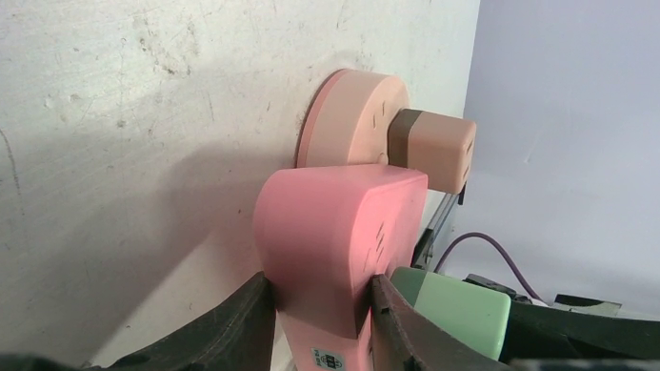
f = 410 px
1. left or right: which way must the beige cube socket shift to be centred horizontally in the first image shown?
left
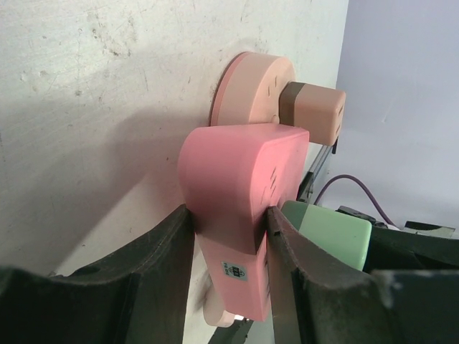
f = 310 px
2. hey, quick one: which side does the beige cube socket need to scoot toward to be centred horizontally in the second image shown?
left
